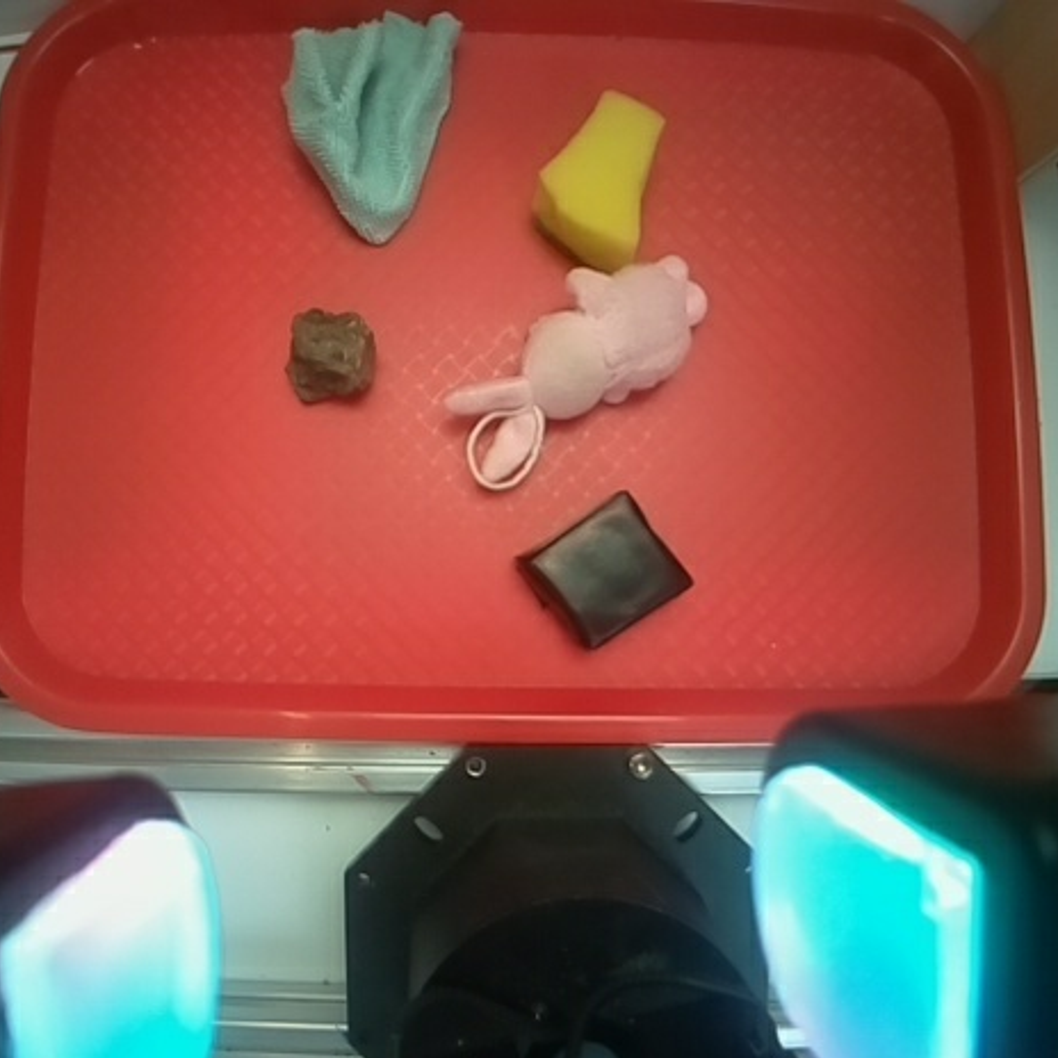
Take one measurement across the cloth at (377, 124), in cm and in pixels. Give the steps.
Physical size: about 5.6 cm
Endpoints: (287, 113), (436, 132)
Size in the image = sqrt((436 - 287)^2 + (132 - 113)^2) = 150 px
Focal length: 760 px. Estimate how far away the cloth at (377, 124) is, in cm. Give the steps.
Depth = focal length * physical size / size in the image = 760 * 5.6 / 150 = 28.4 cm
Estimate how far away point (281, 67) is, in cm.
29.2
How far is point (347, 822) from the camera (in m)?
0.281
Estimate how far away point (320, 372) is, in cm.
26.2
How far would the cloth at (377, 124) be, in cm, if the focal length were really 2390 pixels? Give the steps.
Depth = focal length * physical size / size in the image = 2390 * 5.6 / 150 = 89.2 cm
